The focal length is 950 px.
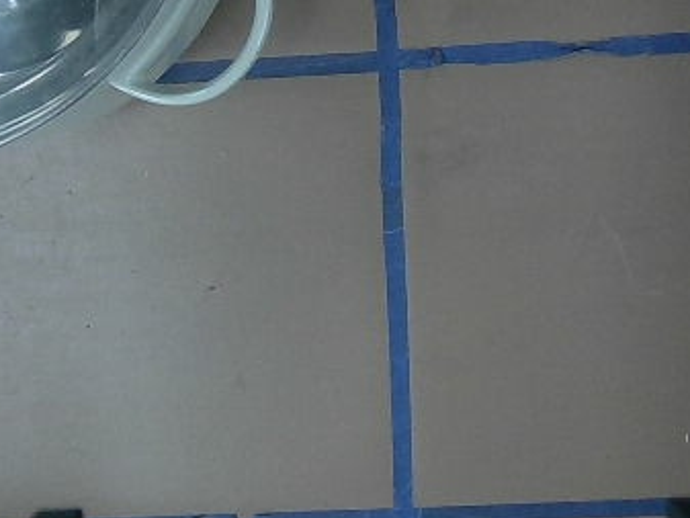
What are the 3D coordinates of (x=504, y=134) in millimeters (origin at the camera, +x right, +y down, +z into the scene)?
(78, -61, 464)

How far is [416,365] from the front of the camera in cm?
49.4

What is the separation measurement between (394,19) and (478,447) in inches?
8.78

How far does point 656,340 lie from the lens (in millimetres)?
492

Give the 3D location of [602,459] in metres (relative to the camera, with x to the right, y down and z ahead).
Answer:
(0.132, 0.103, 0.508)

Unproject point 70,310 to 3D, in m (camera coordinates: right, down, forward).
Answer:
(-0.140, 0.026, 0.485)

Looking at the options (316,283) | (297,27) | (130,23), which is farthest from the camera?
(316,283)

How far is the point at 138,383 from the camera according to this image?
49.5 cm

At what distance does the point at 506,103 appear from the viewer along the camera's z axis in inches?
18.12

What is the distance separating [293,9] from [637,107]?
17.2cm

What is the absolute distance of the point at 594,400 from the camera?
50.0 cm

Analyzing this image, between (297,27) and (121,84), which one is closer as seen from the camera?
(121,84)

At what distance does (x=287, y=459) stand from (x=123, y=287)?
0.124m

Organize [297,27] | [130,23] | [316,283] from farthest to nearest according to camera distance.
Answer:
[316,283]
[297,27]
[130,23]

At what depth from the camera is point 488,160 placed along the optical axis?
0.467m

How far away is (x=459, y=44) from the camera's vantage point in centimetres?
45.3

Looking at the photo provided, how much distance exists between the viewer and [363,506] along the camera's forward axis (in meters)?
0.514

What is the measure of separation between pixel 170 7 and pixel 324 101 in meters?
0.141

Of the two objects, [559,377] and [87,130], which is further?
[559,377]

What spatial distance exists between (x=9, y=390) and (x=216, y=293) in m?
0.121

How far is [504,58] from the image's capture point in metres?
0.455

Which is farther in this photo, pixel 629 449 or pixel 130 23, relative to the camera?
pixel 629 449

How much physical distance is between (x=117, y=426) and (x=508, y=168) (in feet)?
0.790
